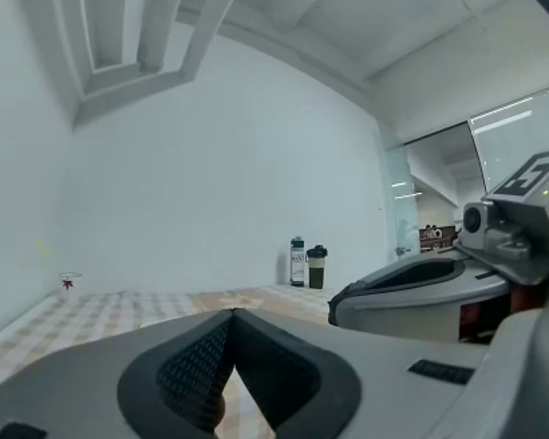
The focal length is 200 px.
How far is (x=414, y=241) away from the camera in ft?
7.71

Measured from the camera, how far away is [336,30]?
1.94 m

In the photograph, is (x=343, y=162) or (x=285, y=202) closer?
(x=285, y=202)

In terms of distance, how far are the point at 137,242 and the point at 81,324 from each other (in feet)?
1.35

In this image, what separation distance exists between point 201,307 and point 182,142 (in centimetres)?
74.2

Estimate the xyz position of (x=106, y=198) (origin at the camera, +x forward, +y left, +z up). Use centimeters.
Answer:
(63.8, 67.6, 7.5)

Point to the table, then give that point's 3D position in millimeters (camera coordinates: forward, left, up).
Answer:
[101, 315], at (426, 485, -296)

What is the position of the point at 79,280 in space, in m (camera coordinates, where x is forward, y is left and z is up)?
(0.478, 0.642, -0.227)

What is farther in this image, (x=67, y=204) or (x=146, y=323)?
(x=67, y=204)

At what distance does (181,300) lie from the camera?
68.9cm

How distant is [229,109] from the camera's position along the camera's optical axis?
104.0 cm

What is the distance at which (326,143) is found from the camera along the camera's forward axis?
1.52 meters

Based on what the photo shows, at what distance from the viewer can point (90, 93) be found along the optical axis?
23.29 inches

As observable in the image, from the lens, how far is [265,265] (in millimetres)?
1061

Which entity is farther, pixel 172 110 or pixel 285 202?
pixel 285 202

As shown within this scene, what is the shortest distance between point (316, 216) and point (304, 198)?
0.478 feet

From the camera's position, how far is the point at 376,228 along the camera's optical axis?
1.82 m

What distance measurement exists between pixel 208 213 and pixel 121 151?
1.608 ft
